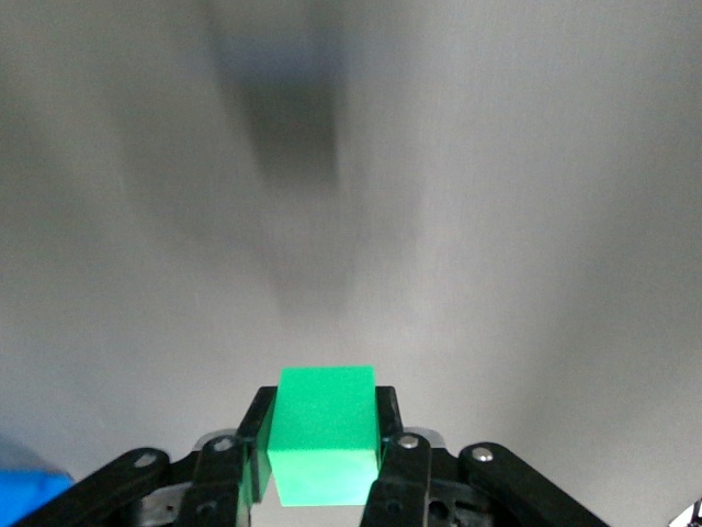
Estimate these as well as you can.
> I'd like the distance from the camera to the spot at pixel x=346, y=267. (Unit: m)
I'd say 0.237 m.
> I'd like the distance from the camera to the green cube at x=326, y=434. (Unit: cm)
Close to 13.5 cm.
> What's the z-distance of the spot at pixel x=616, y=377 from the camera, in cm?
It's about 28.8 cm away.
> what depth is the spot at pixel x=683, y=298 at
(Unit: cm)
It's roughly 24.1 cm from the lens.
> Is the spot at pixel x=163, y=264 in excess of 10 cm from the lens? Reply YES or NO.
YES.
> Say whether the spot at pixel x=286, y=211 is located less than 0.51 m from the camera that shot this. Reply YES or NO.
YES.
